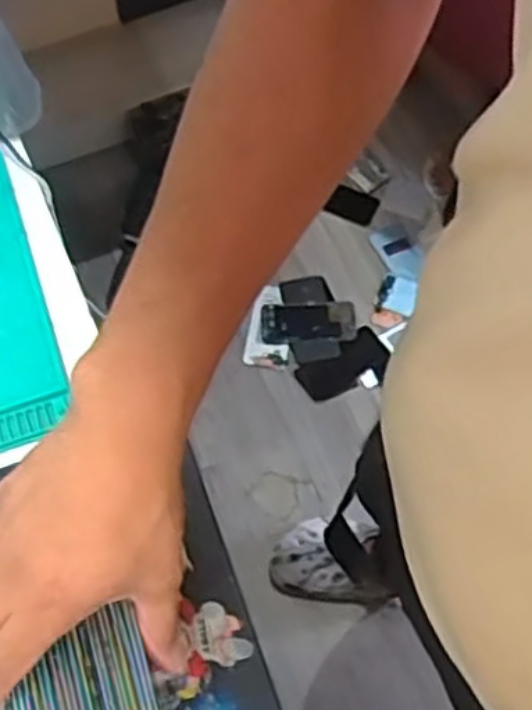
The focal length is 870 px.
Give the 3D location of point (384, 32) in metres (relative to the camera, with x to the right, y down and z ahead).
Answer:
(0.050, -0.137, 0.367)

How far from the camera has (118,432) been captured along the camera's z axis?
383mm

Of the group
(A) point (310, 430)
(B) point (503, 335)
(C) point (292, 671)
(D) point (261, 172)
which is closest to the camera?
(B) point (503, 335)

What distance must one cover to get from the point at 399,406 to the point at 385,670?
948 millimetres

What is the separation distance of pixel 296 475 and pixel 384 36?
1005mm

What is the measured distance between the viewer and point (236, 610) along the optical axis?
0.506m

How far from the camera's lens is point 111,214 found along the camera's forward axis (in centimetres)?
153.9

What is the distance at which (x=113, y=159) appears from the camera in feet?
5.161

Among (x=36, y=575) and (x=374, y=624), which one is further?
(x=374, y=624)

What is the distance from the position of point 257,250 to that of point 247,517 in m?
0.971

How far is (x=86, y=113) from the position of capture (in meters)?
1.517

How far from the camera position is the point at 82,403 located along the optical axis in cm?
39.4

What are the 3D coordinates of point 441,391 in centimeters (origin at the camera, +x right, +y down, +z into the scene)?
(5.9, 1.2, 30.0)

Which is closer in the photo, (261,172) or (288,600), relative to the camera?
(261,172)

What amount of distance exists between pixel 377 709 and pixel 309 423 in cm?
41.5

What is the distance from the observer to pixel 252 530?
1.290m

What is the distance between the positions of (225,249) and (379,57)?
106 millimetres

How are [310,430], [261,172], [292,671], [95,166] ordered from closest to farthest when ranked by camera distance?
[261,172] < [292,671] < [310,430] < [95,166]

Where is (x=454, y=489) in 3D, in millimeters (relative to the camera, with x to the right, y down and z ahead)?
(65, 47, 306)

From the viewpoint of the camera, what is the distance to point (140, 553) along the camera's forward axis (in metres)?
0.397

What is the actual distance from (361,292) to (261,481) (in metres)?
0.372

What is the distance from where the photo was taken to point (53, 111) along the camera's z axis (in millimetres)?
1522
